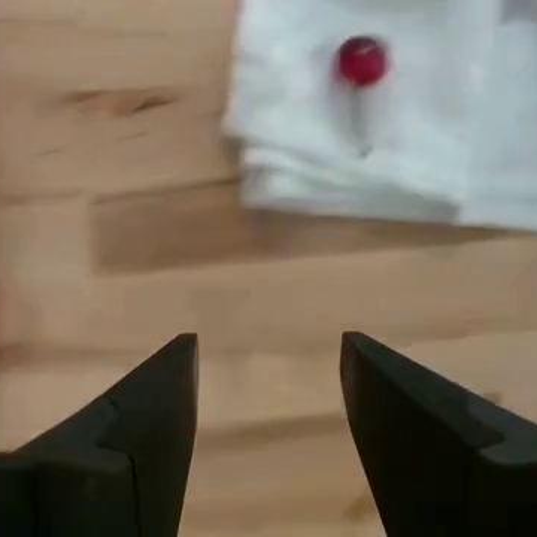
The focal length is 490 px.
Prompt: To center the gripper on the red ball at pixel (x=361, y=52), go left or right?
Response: Going by the photo, right.

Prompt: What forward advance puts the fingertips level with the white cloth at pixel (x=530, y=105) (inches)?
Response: The white cloth at pixel (x=530, y=105) is 6.7 inches ahead.

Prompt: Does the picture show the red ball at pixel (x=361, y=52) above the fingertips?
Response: Yes.

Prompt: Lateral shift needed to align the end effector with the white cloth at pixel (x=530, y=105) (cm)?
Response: 14.6 centimeters right to line up with the white cloth at pixel (x=530, y=105).

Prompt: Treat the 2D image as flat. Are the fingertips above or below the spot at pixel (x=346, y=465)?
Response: The fingertips appear above the spot at pixel (x=346, y=465) in the 2D image.

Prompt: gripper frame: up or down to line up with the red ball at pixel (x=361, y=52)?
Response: In the gripper frame, pointing straight at the red ball at pixel (x=361, y=52) requires the gripper to move up.

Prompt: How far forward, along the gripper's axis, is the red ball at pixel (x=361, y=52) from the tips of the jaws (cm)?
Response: 13.9 centimeters more.

